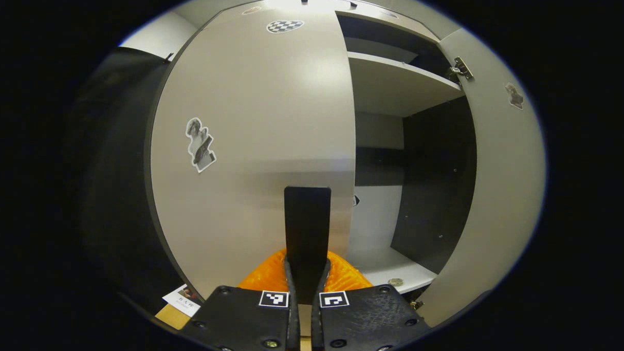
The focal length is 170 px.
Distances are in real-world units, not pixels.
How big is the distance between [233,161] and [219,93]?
0.085 metres

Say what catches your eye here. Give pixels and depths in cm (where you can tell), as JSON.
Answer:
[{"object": "shelves", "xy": [397, 82], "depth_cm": 21.2}, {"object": "white card", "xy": [184, 300]}]

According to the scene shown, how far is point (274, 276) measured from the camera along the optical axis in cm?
8.6

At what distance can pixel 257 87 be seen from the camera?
130 mm

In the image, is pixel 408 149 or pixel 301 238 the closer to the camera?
pixel 301 238

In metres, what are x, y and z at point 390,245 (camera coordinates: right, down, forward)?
(0.271, 0.268, 0.469)

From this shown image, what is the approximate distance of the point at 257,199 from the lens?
0.139 metres

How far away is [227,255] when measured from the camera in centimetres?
14.6

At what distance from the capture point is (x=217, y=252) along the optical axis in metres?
0.145

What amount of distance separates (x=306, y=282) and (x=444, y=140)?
37.1 cm

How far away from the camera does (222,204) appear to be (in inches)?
5.45

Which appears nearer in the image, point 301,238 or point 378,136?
point 301,238

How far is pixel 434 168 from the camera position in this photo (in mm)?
301

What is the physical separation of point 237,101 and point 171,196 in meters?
0.140

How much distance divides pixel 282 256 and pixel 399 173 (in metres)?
0.442

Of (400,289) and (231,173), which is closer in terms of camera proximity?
(231,173)

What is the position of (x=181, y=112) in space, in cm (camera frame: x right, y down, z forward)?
(-14.4, -8.1, 12.7)

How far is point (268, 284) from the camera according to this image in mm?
76
